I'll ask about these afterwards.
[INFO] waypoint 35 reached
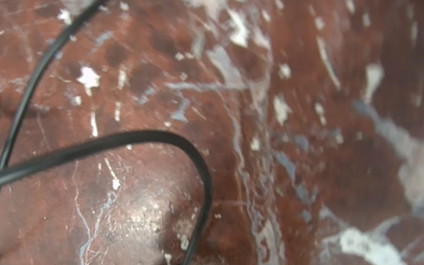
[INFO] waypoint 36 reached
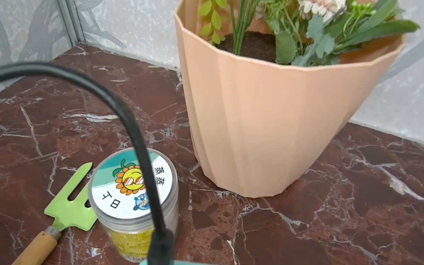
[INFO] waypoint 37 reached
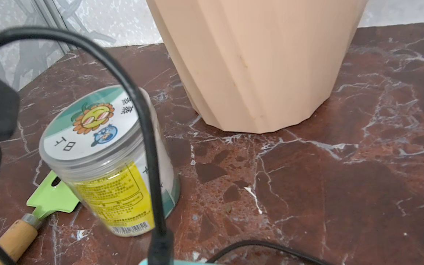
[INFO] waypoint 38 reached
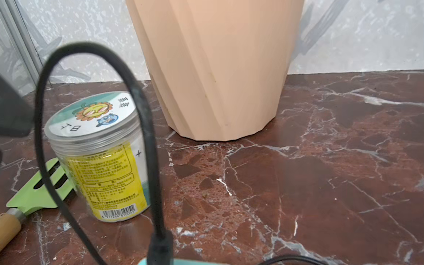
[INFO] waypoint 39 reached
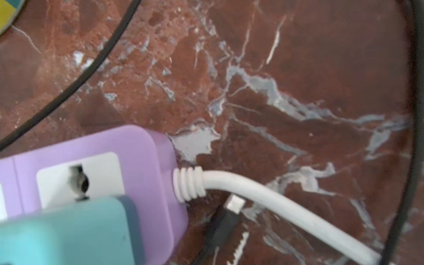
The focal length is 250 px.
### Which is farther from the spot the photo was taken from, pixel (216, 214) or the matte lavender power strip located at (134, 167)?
Pixel (216, 214)

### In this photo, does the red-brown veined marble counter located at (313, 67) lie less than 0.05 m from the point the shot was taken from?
No

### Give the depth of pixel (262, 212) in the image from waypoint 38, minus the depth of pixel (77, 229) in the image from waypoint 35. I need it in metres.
0.095 m

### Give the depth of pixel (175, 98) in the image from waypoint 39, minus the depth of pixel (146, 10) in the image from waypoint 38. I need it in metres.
-0.117 m

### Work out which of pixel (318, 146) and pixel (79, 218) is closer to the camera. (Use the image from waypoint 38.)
Pixel (79, 218)

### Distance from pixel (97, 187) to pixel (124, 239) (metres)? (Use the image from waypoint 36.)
About 0.051 m

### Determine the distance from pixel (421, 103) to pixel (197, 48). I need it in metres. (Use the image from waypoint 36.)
About 0.397 m

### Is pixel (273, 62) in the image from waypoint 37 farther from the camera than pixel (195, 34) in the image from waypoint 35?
Yes

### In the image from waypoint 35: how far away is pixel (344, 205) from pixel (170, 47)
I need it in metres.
About 0.087 m

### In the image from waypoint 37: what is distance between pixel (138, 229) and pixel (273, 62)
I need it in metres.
About 0.157 m

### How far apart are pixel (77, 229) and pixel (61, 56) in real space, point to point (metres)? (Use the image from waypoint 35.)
About 0.080 m

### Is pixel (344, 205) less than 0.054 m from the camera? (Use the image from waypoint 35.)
No

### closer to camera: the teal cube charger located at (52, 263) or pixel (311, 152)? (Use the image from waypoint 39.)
The teal cube charger located at (52, 263)

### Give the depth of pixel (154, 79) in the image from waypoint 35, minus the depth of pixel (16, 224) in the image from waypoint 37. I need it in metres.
-0.088 m

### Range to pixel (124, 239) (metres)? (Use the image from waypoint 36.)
About 0.212 m

